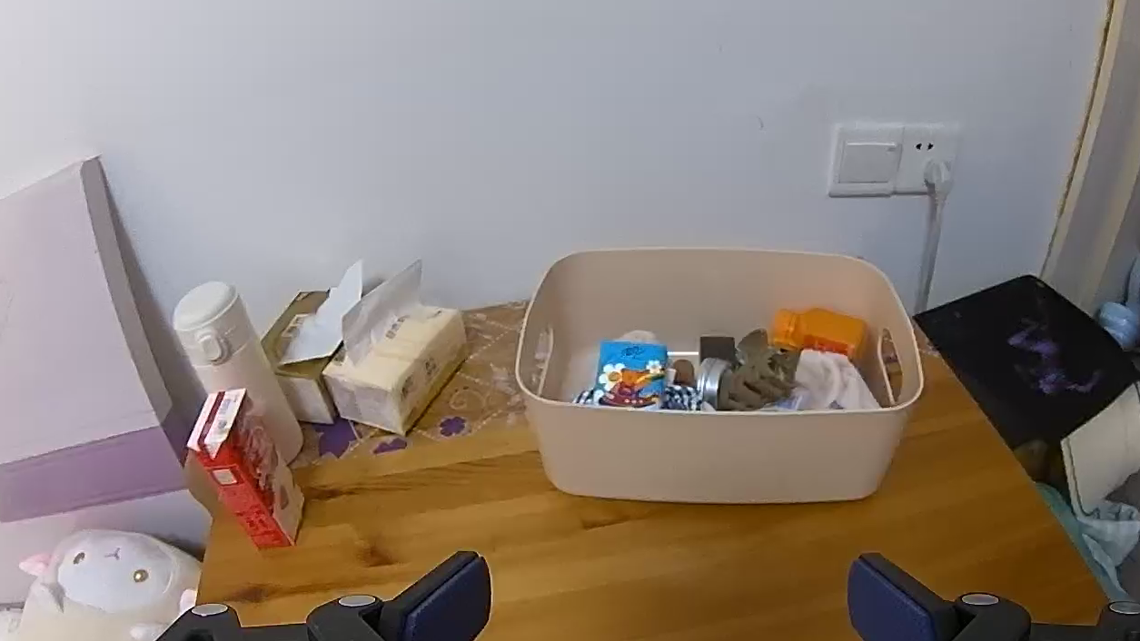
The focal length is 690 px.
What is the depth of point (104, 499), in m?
0.606
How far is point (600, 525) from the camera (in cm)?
53.0
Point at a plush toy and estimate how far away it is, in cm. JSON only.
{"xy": [102, 579], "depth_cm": 50.8}
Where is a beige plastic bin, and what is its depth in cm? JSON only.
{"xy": [719, 461], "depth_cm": 48.9}
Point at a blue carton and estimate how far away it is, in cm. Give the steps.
Position in the image: (633, 372)
Edge pixels: (599, 372), (666, 377)
Apparent size = √((666 - 599)² + (377 - 372)²) = 67 px
Actual size ≈ 4.7 cm
Distance from the camera = focal length · actual size / apparent size = 690 · 4.7 / 67 = 48.4 cm
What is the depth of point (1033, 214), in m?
0.861
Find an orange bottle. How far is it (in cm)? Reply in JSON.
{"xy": [819, 331], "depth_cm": 59.6}
